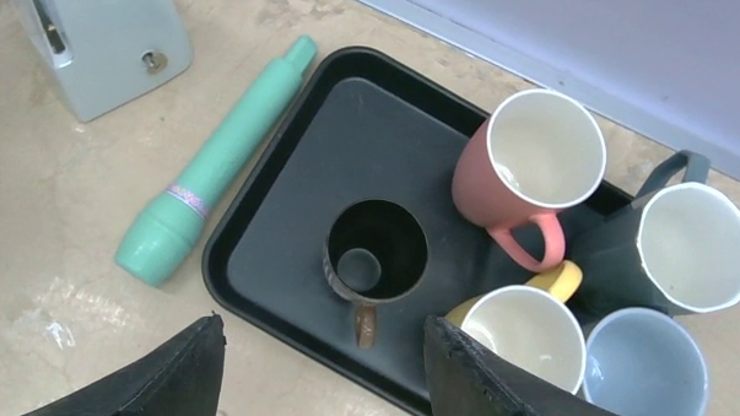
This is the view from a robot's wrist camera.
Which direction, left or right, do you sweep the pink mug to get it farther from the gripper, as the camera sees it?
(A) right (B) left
A
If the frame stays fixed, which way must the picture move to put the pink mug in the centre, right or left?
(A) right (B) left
B
